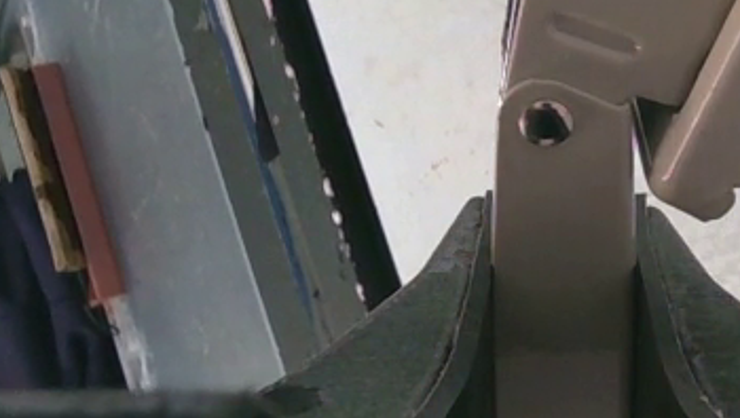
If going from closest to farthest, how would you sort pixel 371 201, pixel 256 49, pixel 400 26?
1. pixel 400 26
2. pixel 371 201
3. pixel 256 49

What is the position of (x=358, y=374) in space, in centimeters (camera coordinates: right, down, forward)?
(-0.1, 1.4, 8.4)

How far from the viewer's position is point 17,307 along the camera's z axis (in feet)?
3.887

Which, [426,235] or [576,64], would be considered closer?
[576,64]

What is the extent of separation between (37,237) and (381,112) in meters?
0.915

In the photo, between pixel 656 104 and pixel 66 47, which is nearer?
pixel 656 104

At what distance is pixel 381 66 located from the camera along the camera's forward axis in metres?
0.341

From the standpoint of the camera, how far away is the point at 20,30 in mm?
935

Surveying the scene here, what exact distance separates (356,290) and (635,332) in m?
0.308

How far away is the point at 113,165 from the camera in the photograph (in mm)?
742

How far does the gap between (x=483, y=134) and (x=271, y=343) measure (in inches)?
10.48

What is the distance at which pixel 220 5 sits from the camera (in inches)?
18.25

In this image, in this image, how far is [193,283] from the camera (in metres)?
0.630

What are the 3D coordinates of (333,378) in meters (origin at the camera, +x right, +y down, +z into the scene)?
(-0.003, 0.015, 0.083)

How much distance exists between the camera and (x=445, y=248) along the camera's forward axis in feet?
0.396

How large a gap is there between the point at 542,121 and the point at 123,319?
798mm

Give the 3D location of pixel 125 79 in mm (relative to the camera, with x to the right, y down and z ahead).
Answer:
(-156, -87, 645)

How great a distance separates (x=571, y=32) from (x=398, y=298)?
35 mm

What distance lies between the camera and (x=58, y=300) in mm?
1169

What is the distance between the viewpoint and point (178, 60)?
533 millimetres

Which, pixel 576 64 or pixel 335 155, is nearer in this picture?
pixel 576 64

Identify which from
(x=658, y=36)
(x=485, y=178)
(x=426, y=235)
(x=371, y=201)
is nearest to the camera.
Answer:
(x=658, y=36)

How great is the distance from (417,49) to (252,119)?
6.30 inches
